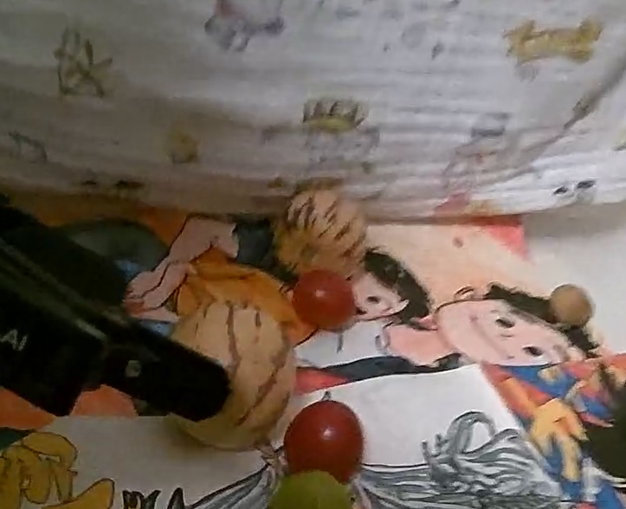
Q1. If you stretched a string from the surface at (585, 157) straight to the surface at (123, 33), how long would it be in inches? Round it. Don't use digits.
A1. Thirteen inches

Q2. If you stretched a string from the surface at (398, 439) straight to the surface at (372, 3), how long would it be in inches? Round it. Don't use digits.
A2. Eight inches

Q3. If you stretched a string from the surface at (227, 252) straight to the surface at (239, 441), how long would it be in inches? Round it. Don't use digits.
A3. Six inches

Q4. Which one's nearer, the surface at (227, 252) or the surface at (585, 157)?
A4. The surface at (227, 252)

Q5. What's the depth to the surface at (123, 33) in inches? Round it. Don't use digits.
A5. Eleven inches

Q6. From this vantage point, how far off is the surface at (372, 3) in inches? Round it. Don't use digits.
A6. Twelve inches

